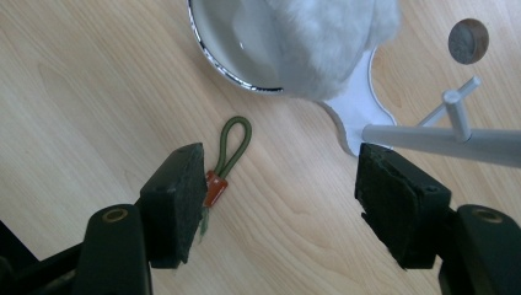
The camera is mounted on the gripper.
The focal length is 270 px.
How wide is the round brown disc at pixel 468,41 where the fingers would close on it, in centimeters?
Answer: 4.7cm
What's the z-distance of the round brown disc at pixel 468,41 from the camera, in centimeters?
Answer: 30.1cm
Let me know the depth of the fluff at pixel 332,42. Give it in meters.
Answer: 0.136m
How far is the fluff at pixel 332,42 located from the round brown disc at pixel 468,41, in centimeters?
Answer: 26.8cm
